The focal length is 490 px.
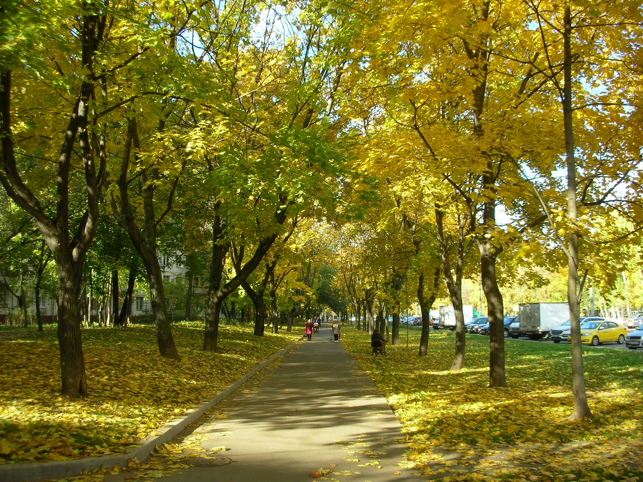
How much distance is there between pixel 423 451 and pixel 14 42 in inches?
268

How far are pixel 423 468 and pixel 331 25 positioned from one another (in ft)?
41.2

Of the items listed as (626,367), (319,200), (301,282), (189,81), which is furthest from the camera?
(301,282)

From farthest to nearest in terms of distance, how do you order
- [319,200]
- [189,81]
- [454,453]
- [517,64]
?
[319,200] > [517,64] > [189,81] > [454,453]

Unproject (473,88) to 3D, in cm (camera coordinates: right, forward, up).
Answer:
(311, 1007, 311)

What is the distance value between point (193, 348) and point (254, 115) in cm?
847

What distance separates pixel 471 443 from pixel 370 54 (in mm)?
7241

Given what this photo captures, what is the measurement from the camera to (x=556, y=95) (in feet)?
38.7

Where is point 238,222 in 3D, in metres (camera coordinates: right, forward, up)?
(-2.22, 13.16, 0.50)

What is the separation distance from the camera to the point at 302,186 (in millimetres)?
11250

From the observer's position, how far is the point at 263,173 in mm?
11203

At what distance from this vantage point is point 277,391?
11547 mm

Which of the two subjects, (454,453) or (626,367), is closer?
(454,453)

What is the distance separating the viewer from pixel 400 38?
8969 mm

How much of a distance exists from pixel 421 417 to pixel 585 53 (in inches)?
260

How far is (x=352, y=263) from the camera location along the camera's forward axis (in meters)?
39.9

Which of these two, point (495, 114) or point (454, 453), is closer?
point (454, 453)

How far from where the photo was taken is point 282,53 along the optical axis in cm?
1622

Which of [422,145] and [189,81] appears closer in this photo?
[189,81]

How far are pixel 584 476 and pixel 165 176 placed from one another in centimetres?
1385

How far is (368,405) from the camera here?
966cm

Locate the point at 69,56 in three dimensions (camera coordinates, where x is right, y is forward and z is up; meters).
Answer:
(-4.45, 8.73, 3.26)

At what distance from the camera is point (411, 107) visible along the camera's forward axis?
1038 centimetres
